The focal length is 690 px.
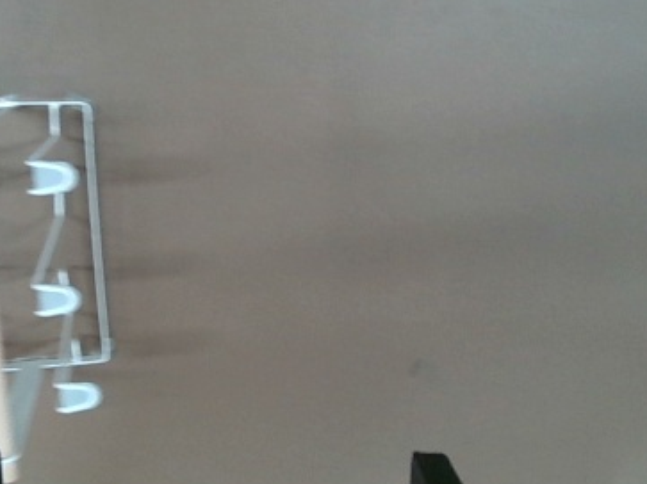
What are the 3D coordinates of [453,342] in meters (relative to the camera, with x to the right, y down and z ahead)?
(0.128, 0.100, 0.706)

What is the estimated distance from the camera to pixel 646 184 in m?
0.72

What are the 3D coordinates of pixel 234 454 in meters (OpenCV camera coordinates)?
(-0.087, 0.207, 0.668)

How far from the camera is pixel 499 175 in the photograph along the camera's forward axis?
26.63 inches

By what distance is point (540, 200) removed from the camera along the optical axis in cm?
69.5

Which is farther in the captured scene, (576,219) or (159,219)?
(576,219)

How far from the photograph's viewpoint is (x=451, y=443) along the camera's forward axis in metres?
0.73

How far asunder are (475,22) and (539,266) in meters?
0.25

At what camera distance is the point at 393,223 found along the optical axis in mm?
657

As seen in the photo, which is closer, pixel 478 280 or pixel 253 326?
pixel 253 326

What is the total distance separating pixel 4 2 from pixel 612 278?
0.63m

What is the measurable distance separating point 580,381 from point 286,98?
438 mm

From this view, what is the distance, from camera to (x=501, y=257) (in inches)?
27.49

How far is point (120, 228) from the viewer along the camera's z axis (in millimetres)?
585

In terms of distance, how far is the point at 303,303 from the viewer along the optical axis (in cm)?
65.0

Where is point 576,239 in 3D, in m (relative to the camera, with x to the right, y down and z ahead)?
(0.250, -0.003, 0.718)

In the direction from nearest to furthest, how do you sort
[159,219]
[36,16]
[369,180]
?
[36,16] < [159,219] < [369,180]

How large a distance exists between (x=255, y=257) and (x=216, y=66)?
0.17 m

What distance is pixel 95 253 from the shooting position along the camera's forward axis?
0.58 meters

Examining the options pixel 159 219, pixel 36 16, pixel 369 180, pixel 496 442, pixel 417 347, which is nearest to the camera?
pixel 36 16

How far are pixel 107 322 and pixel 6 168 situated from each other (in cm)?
16.0

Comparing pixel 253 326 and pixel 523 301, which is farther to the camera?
pixel 523 301

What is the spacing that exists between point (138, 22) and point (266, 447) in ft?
1.35
